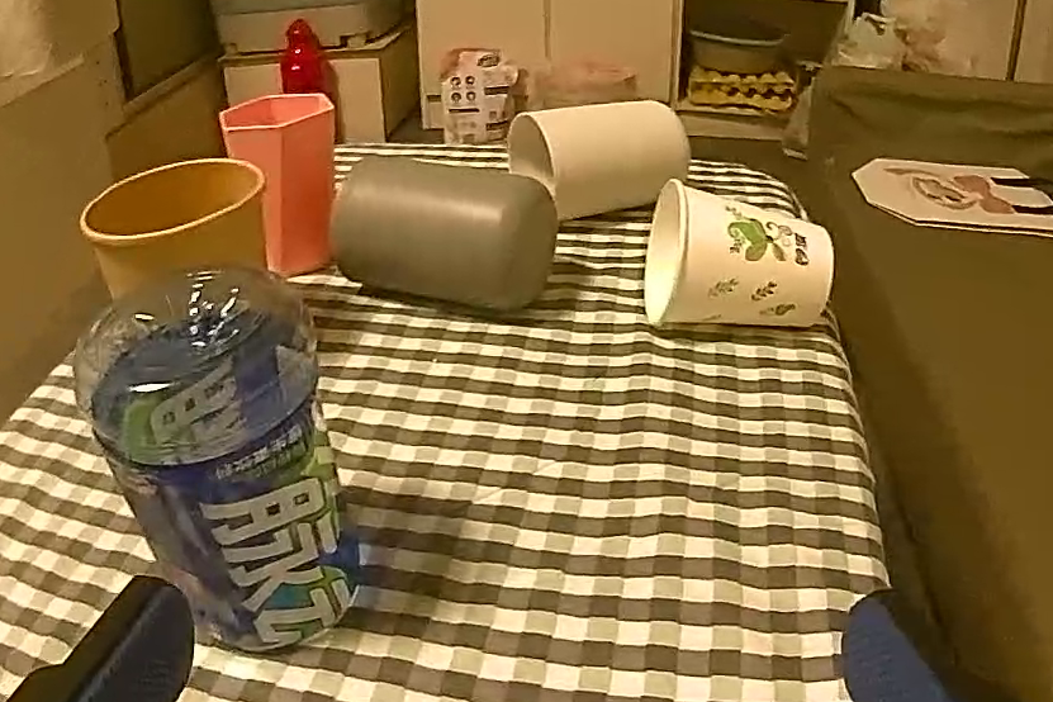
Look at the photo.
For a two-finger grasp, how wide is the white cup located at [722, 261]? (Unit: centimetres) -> 5.7
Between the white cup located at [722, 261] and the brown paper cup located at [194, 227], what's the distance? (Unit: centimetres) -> 23.2
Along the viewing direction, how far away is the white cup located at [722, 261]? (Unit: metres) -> 0.346
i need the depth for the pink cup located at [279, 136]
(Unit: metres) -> 0.385
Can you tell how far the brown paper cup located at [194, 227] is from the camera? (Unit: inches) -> 11.8
